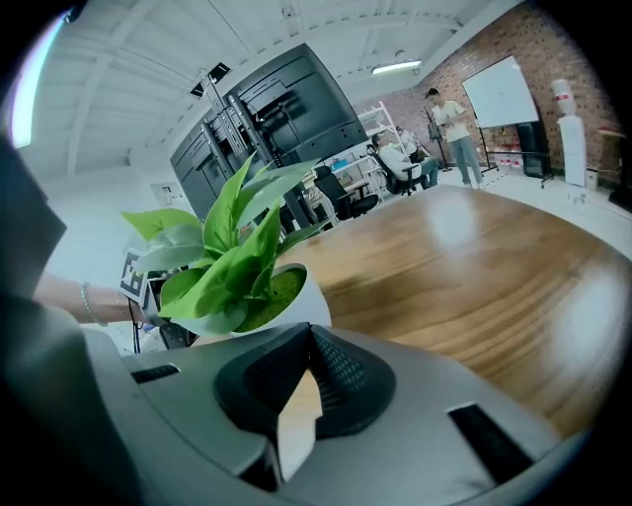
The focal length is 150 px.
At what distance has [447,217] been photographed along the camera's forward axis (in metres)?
0.227

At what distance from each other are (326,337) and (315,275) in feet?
0.681

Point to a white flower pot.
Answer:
(293, 294)

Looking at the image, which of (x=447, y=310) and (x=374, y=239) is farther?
(x=374, y=239)

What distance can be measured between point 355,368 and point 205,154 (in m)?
1.007

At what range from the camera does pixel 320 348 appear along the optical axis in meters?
0.089

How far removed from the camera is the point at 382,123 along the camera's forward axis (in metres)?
2.505

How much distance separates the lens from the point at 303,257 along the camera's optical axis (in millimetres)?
408

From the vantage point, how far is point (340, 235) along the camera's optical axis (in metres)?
0.410

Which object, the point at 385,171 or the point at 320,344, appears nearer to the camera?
the point at 320,344

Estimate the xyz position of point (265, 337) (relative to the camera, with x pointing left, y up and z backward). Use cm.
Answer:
(2.9, -5.1, -7.9)

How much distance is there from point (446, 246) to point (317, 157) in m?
0.635

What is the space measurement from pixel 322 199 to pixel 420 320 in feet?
7.338

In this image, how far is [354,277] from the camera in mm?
231

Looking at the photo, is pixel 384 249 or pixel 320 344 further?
pixel 384 249

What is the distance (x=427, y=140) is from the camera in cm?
224.9

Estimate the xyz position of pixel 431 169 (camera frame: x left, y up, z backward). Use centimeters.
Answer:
(-167.3, 117.6, -166.4)

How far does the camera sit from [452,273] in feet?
0.453
